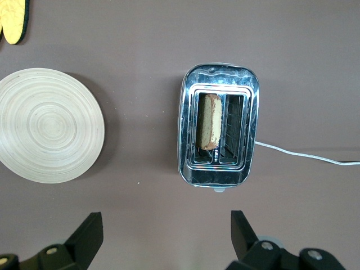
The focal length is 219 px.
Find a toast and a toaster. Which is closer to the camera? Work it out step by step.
Toast: pixel (210, 121), depth ≈ 39.6 cm
Toaster: pixel (219, 173), depth ≈ 44.3 cm
Compare the depths: 39.6 < 44.3
Answer: toast
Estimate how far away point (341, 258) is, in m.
0.69
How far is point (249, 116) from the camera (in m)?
0.43
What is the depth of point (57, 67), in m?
0.57
